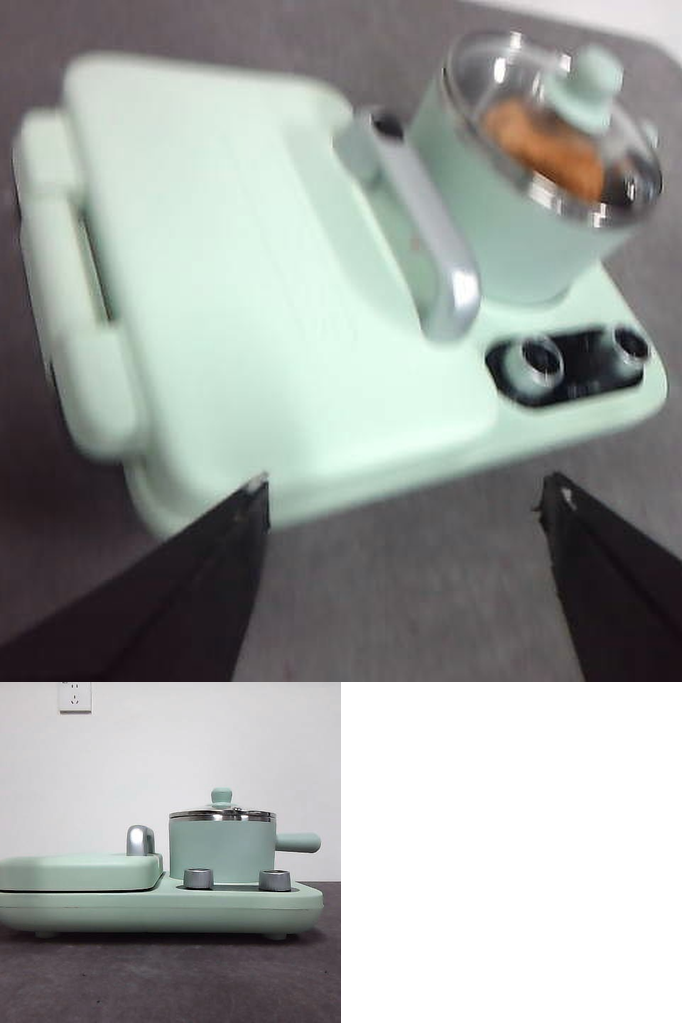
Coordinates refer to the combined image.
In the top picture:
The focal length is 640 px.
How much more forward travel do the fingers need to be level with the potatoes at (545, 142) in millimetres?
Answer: 299 mm
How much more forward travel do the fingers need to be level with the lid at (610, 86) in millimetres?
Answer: 289 mm
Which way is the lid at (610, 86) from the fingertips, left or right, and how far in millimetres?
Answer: right 113 mm
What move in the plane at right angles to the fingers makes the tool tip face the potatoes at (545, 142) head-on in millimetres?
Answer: right 82 mm, up 47 mm
